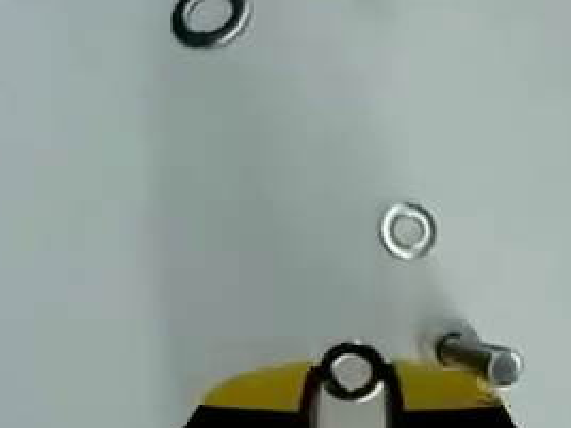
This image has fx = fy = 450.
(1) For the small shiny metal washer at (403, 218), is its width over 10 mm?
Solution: Yes
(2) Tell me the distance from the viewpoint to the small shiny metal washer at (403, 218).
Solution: Looks like 6.3 in.
